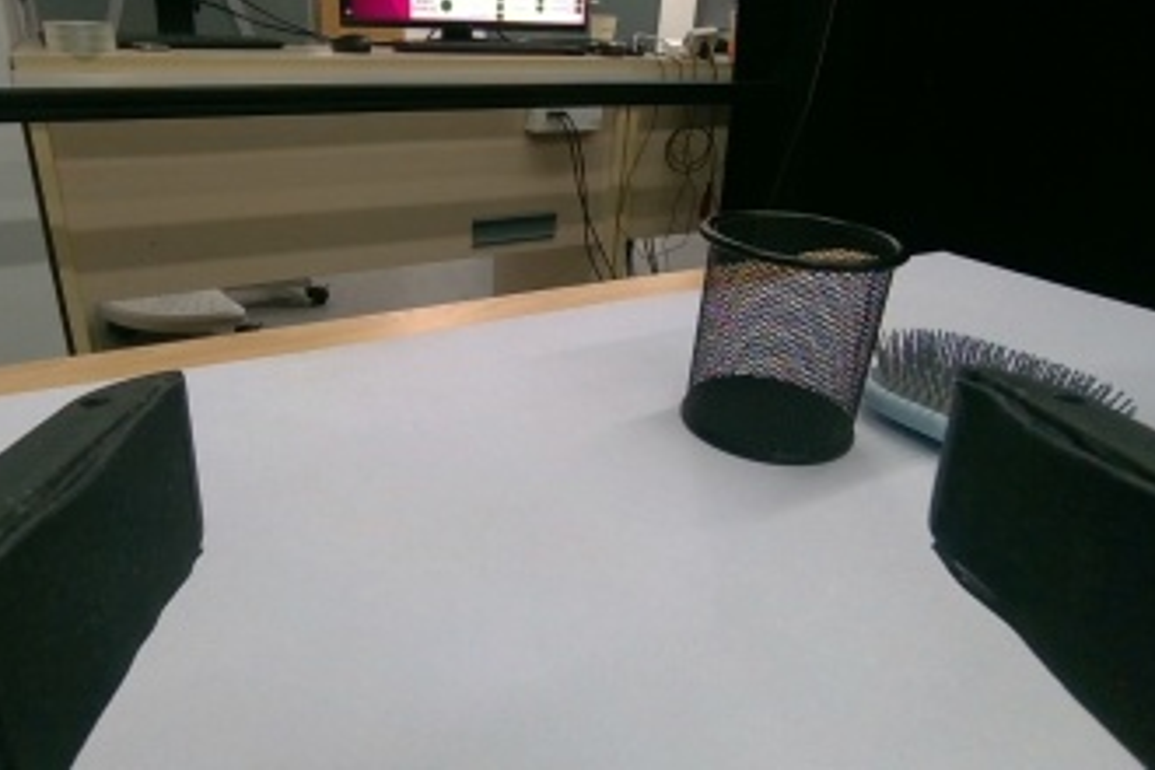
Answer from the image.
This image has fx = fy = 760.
- Check this for me: is the cup narrower than 100 mm?
a) No
b) Yes
- b
- Looking through the camera, how would the cup at (799, 267) have to move, left/right, up/down and forward/back, to end up at the brush at (918, 362)?
a) left by 102 mm, up by 40 mm, forward by 91 mm
b) right by 102 mm, down by 40 mm, forward by 91 mm
c) left by 102 mm, down by 40 mm, forward by 91 mm
d) right by 102 mm, up by 40 mm, forward by 91 mm
- b
